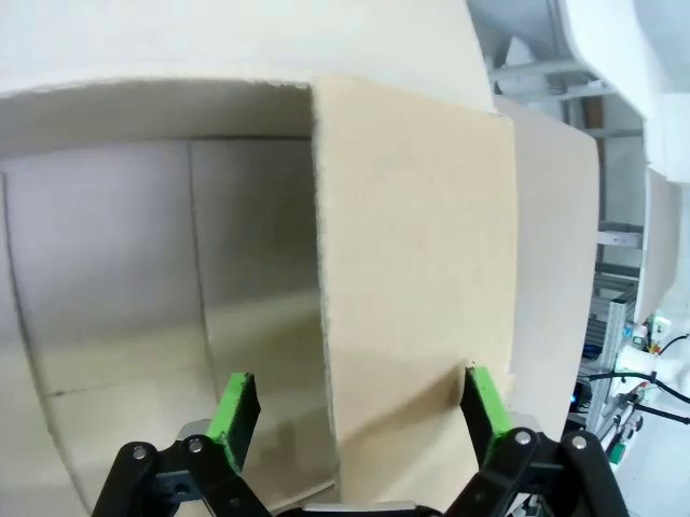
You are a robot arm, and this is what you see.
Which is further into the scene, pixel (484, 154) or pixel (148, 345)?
pixel (148, 345)
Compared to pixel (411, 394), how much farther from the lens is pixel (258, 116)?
2.4cm
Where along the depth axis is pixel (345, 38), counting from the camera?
12.3cm
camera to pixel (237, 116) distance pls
14.7cm
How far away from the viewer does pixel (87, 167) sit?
15.5cm
